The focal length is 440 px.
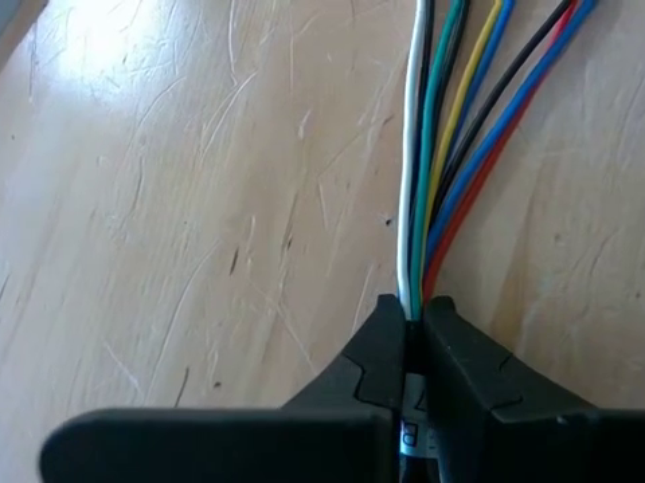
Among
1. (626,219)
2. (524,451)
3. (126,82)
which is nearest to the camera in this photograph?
(524,451)

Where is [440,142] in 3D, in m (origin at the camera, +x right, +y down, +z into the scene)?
(0.031, -0.026, 0.113)

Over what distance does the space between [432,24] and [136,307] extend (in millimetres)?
122

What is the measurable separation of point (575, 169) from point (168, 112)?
0.411ft

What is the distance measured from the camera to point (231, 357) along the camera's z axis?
0.413 feet

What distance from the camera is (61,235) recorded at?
0.516 ft

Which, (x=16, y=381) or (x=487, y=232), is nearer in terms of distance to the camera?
(x=487, y=232)

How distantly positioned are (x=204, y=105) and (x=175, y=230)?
41mm

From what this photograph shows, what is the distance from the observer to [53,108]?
0.170 m

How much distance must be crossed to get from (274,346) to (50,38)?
15.1 centimetres

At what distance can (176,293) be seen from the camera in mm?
136

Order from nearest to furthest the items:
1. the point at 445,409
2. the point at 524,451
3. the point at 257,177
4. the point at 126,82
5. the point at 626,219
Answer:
the point at 524,451, the point at 445,409, the point at 626,219, the point at 257,177, the point at 126,82

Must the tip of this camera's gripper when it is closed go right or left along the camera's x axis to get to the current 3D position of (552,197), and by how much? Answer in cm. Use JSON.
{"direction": "right", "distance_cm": 3.5}

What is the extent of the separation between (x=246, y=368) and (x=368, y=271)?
1.73 inches

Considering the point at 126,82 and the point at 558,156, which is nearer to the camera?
the point at 558,156

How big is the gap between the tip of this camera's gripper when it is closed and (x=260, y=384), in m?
0.045

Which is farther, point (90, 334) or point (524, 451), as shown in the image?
point (90, 334)

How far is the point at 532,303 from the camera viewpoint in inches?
3.91

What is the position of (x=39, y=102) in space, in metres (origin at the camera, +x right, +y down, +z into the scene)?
(-0.105, -0.052, 0.173)

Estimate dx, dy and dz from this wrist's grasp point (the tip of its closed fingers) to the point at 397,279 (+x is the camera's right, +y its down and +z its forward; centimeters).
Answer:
(-0.2, -1.0, 0.1)

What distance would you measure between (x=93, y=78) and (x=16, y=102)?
0.119 feet

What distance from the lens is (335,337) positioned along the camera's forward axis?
116 mm

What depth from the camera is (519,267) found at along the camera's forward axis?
10.2cm

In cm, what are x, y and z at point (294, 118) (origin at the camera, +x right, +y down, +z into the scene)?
(-0.8, -3.7, 13.2)

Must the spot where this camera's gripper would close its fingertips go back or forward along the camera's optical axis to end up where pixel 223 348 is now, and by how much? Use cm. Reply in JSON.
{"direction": "forward", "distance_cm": 2.0}

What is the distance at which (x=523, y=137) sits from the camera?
4.20 inches

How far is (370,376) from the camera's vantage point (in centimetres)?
6.6
